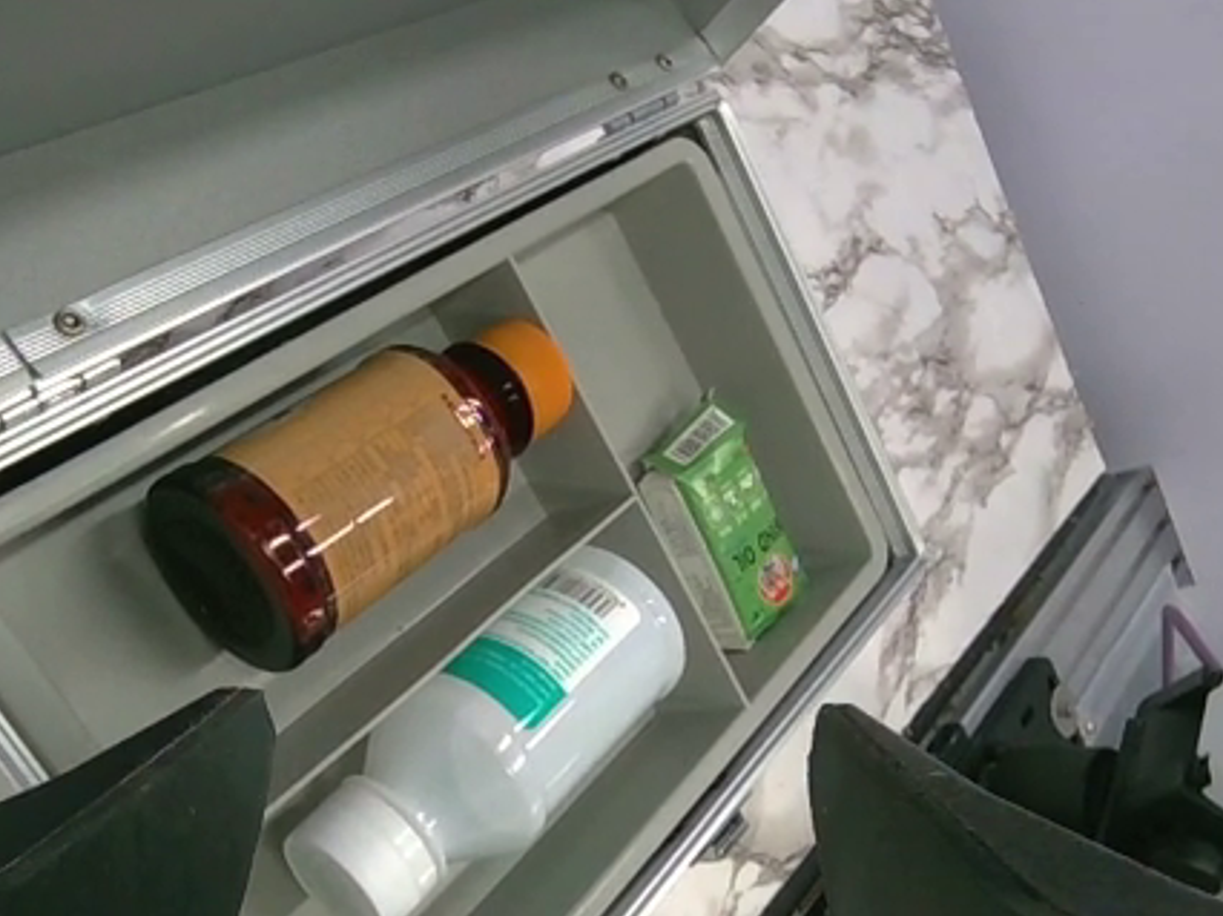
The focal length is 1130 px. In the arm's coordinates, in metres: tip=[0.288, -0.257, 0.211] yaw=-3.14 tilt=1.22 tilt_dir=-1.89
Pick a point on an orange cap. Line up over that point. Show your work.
Orange cap: at (521, 346)
Where the gripper would land: (70, 786)
Offset right in the image ≈ 0.055 m
Offset up in the image ≈ 0.098 m
Image right, in the arm's axes = (cos(yaw), sin(yaw)) = (cos(-3.14), sin(-3.14)) = (-1.000, -0.002)
Image up, in the arm's axes = (-sin(yaw), cos(yaw)) = (0.002, -1.000)
Move = offset right × image right + offset up × image up = 0.055 × (-1.000, -0.002) + 0.098 × (0.002, -1.000) = (-0.055, -0.098) m
Goal = tip + move = (0.288, -0.257) + (-0.055, -0.098) = (0.233, -0.355) m
Length of the move = √((-0.055)² + (-0.098)²) = 0.112 m
Lined up already (within 0.02 m)? 0.112 ≥ 0.02, so no
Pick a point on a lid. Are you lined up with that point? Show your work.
Lid: at (360, 862)
Where the gripper would land: (70, 786)
Offset right in the image ≈ 0.022 m
Offset up in the image ≈ -0.018 m
Image right, in the arm's axes = (cos(yaw), sin(yaw)) = (cos(-3.14), sin(-3.14)) = (-1.000, -0.002)
Image up, in the arm's axes = (-sin(yaw), cos(yaw)) = (0.002, -1.000)
Move = offset right × image right + offset up × image up = 0.022 × (-1.000, -0.002) + (-0.018) × (0.002, -1.000) = (-0.022, 0.018) m
Goal = tip + move = (0.288, -0.257) + (-0.022, 0.018) = (0.266, -0.239) m
Length of the move = √((-0.022)² + 0.018²) = 0.028 m
Lined up (within 0.02 m)? 0.028 ≥ 0.02, so no
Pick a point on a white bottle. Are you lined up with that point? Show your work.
White bottle: at (495, 742)
Where the gripper would land: (70, 786)
Offset right in the image ≈ 0.047 m
Offset up in the image ≈ 0.006 m
Image right, in the arm's axes = (cos(yaw), sin(yaw)) = (cos(-3.14), sin(-3.14)) = (-1.000, -0.002)
Image up, in the arm's axes = (-sin(yaw), cos(yaw)) = (0.002, -1.000)
Move = offset right × image right + offset up × image up = 0.047 × (-1.000, -0.002) + 0.006 × (0.002, -1.000) = (-0.047, -0.006) m
Goal = tip + move = (0.288, -0.257) + (-0.047, -0.006) = (0.241, -0.263) m
Length of the move = √((-0.047)² + (-0.006)²) = 0.047 m
Lined up (within 0.02 m)? 0.047 ≥ 0.02, so no
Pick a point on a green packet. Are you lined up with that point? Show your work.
Green packet: at (704, 492)
Where the gripper would land: (70, 786)
Offset right in the image ≈ 0.133 m
Offset up in the image ≈ 0.082 m
Image right, in the arm's axes = (cos(yaw), sin(yaw)) = (cos(-3.14), sin(-3.14)) = (-1.000, -0.002)
Image up, in the arm's axes = (-sin(yaw), cos(yaw)) = (0.002, -1.000)
Move = offset right × image right + offset up × image up = 0.133 × (-1.000, -0.002) + 0.082 × (0.002, -1.000) = (-0.133, -0.082) m
Goal = tip + move = (0.288, -0.257) + (-0.133, -0.082) = (0.155, -0.339) m
Length of the move = √((-0.133)² + (-0.082)²) = 0.156 m
Lined up (within 0.02 m)? 0.156 ≥ 0.02, so no
